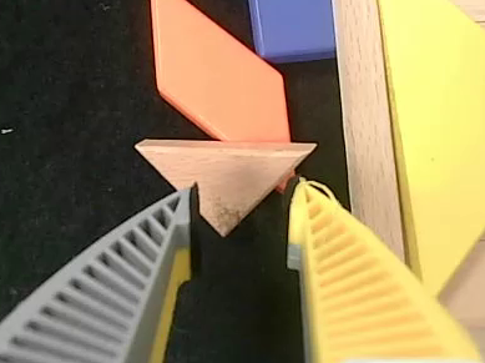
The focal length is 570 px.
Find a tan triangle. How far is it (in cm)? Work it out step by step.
Position in the image: (233, 174)
Edge pixels: (223, 235), (225, 142)
Apparent span = √((225 − 223)² + (235 − 142)²) = 93 px
Real span ≈ 2.5 cm
Distance from the camera = focal length × real span / apparent span = 570 × 2.5 / 93 = 15.3 cm
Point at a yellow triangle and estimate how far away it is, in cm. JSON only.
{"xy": [474, 111], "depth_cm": 15.1}
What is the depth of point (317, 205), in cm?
11.9
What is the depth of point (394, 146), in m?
0.152
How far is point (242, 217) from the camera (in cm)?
15.0
